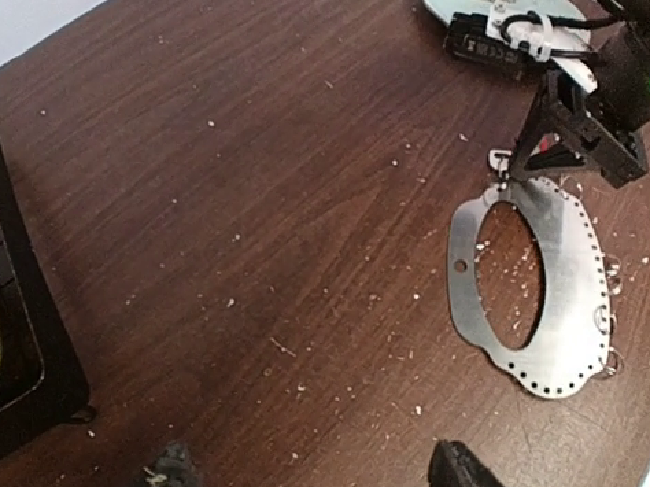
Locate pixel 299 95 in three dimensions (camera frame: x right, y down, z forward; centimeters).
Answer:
(-2.1, -12.6, 37.9)

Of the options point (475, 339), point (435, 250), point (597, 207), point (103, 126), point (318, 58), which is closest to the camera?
point (475, 339)

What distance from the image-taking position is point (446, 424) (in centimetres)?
24.8

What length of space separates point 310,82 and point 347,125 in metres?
0.062

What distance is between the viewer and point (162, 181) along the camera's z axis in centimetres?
33.1

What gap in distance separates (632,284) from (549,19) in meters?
0.200

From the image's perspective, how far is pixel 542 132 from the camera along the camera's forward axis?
269 mm

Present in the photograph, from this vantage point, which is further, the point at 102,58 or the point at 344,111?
the point at 102,58

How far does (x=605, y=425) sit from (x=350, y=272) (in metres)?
0.198

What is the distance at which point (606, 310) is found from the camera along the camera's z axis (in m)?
0.282

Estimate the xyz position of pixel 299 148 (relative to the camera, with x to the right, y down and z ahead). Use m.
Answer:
(-0.019, -0.072, 0.348)

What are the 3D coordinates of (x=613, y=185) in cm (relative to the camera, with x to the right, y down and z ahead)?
(18.0, -3.4, 24.9)

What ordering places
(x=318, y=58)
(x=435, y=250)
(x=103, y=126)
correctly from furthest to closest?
(x=318, y=58), (x=103, y=126), (x=435, y=250)

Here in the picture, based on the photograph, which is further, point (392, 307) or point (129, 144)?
point (129, 144)

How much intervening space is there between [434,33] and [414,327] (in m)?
0.313

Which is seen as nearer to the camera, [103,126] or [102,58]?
[103,126]

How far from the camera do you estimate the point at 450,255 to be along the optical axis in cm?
30.4

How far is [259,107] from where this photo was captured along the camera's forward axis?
0.370 m

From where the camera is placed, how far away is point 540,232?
0.313m

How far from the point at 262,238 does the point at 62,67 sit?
31.1 centimetres

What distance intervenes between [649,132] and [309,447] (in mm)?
424

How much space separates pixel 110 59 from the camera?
16.09 inches

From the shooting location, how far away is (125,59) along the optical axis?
40.8 centimetres
